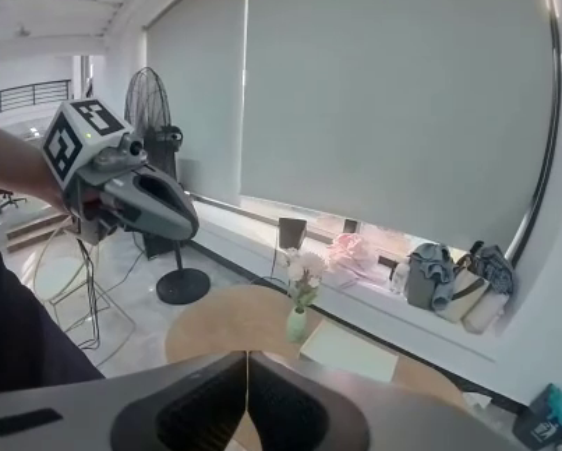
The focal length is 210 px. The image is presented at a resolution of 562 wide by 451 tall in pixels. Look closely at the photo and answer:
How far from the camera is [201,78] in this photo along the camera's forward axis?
5.087ft

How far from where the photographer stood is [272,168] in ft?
4.659

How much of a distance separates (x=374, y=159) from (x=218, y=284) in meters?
1.341

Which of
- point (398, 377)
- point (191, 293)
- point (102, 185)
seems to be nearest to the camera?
point (102, 185)

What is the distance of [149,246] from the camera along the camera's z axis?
1.696 m

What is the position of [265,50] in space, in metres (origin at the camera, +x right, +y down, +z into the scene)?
(-0.066, -1.151, 1.199)

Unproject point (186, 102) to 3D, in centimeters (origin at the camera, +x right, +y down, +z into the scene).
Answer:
(-84.9, -117.6, 173.3)

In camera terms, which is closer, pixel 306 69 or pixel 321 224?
pixel 306 69

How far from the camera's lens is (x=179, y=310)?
3.997ft

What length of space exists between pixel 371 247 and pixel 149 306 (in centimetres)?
148.6

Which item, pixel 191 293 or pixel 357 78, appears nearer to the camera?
pixel 357 78

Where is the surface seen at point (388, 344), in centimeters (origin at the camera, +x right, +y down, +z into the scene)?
(62.5, 64.8, 103.9)

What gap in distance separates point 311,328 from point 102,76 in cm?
452.3

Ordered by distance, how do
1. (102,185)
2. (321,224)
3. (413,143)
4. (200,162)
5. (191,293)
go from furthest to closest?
(200,162)
(321,224)
(191,293)
(413,143)
(102,185)

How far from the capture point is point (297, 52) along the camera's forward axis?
1104 millimetres

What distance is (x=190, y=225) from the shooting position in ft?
0.677

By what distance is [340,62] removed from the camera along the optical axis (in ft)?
3.323

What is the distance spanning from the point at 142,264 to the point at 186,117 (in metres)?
1.434

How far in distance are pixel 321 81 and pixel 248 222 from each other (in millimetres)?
1086

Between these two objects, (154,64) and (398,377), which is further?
(154,64)

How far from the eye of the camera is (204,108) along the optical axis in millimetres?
1617

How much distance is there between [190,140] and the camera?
1836mm

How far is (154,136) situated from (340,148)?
1.069 m
